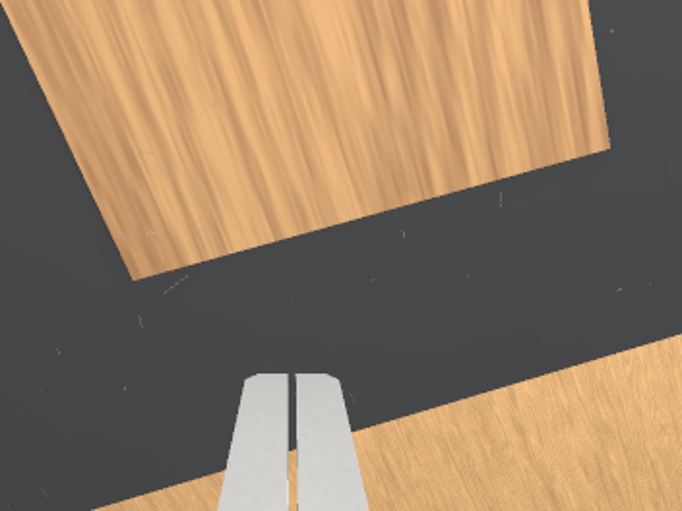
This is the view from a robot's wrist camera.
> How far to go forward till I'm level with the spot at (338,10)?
25 centimetres
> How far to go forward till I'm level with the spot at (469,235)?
25 centimetres
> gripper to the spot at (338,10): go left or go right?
right
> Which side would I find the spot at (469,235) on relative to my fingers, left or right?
right
